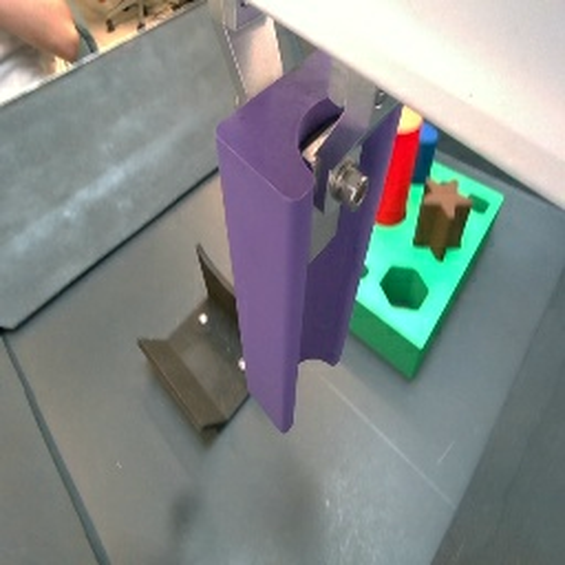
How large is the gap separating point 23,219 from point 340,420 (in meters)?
0.472

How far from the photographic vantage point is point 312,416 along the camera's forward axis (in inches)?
14.70

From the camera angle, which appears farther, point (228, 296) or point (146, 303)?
point (146, 303)

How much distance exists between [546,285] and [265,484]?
1.287 ft

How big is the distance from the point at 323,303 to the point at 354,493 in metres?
0.204

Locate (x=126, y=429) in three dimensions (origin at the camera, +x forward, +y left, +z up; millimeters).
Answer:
(383, 167, -123)

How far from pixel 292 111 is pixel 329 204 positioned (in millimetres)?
26

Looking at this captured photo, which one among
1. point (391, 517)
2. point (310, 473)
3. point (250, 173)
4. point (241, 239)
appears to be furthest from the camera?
point (310, 473)

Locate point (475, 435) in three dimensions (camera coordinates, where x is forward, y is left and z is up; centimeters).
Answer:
(34.7, -20.3, -11.7)

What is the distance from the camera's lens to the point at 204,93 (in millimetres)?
615

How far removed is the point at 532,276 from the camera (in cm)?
43.9

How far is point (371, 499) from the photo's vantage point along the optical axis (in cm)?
32.6

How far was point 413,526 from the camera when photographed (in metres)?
0.311

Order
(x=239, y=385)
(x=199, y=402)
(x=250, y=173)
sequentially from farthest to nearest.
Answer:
(x=239, y=385) > (x=199, y=402) > (x=250, y=173)

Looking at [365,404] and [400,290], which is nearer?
[365,404]

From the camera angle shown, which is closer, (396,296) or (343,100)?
(343,100)

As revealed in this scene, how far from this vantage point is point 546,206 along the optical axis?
501 millimetres

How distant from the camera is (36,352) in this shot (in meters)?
0.447

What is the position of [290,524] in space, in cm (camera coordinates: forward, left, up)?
(32.1, -1.3, -17.0)

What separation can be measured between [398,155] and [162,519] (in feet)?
1.238

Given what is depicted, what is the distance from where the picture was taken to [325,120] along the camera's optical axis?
0.392ft

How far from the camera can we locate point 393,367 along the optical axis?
393 millimetres

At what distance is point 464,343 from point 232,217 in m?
0.371
